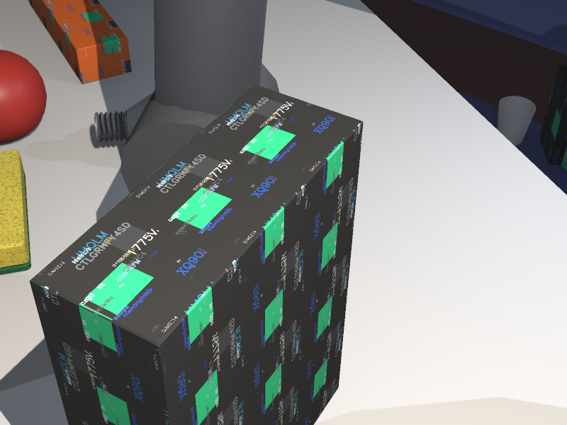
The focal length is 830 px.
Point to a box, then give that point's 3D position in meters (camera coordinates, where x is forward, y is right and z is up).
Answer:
(214, 278), at (0.311, -0.026, -0.024)

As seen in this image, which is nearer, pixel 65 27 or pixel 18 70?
pixel 18 70

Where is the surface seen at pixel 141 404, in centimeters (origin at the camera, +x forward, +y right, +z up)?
(32.1, -5.5, -7.4)

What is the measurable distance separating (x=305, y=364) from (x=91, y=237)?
0.534ft

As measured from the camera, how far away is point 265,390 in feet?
1.322

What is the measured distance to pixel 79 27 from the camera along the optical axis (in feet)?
2.580

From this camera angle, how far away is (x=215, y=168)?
361 mm

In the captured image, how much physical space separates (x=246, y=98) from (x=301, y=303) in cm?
10.2

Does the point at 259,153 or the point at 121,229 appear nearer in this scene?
the point at 121,229

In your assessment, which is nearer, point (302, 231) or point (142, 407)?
point (142, 407)

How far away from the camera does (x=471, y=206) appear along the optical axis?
2.160ft

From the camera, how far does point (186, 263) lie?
0.317 m

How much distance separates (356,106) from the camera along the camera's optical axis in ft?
2.495

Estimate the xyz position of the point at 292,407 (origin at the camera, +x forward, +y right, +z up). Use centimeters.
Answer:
(45.2, 0.5, -10.6)

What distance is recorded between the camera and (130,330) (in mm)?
292

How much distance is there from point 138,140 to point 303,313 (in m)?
0.136

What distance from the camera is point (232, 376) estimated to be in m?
0.358

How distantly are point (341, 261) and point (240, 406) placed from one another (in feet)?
0.324
